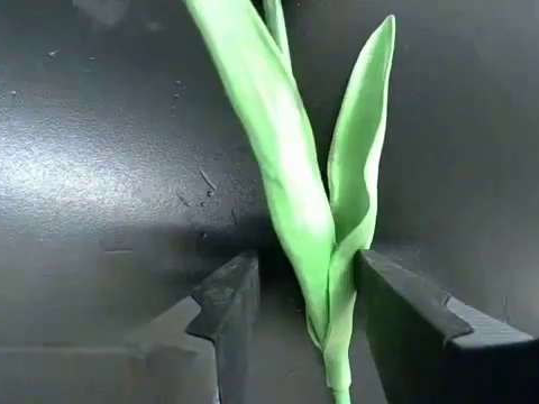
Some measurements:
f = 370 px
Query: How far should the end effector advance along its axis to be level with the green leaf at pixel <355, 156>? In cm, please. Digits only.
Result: 0.5
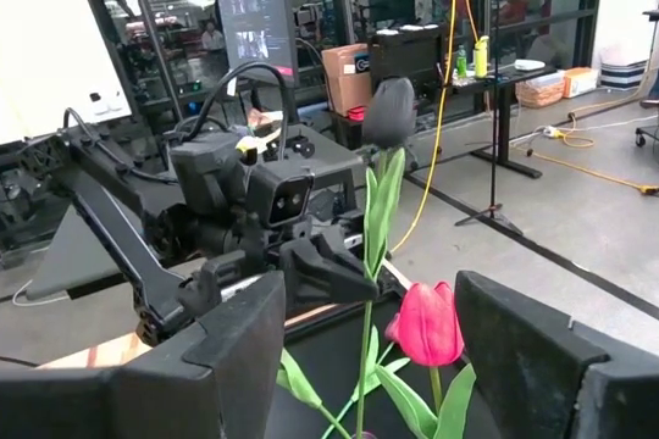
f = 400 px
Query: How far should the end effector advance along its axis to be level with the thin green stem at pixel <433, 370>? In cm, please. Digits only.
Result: 7.8
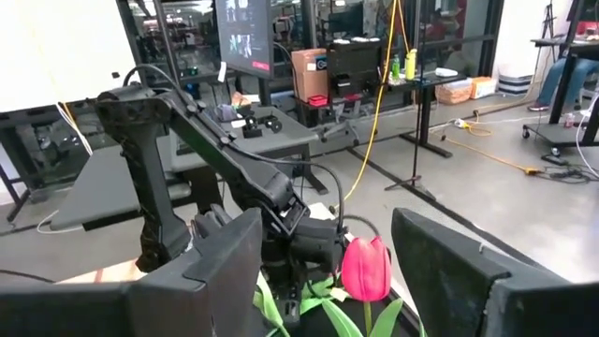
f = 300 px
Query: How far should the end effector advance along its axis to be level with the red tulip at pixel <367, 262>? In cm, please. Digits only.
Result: 7.9
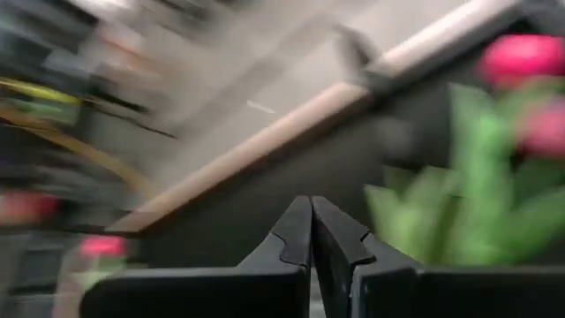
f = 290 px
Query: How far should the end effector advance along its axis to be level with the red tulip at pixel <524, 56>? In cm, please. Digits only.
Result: 14.4
